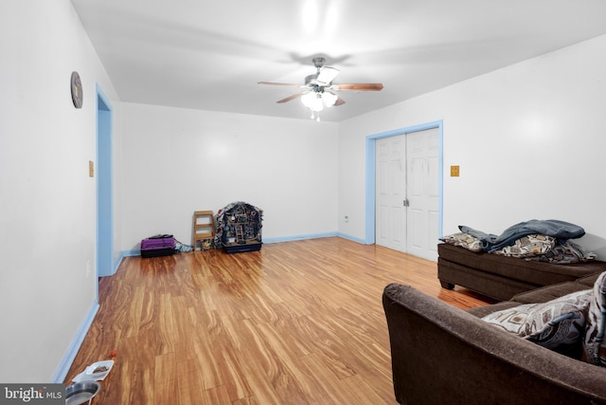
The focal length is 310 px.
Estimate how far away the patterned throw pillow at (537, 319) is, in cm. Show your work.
Edges: (481, 319), (592, 292)
Actual span ≈ 37.3 cm
Span in pixels = √((592 - 481)² + (319 - 292)²) = 114 px
Distance from the camera = focal length × actual span / span in pixels = 310 × 37.3 / 114 = 101.4 cm
